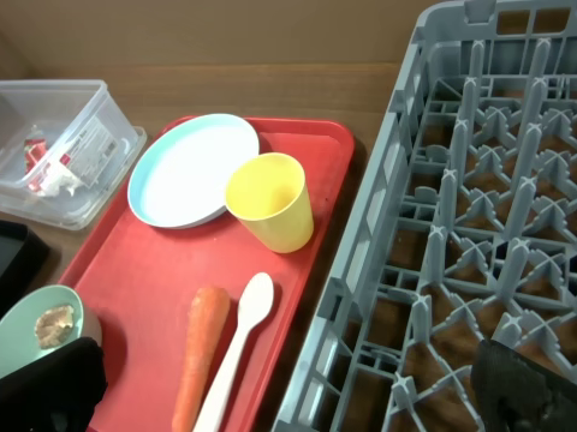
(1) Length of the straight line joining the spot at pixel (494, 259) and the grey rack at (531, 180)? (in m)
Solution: Somewhere around 0.082 meters.
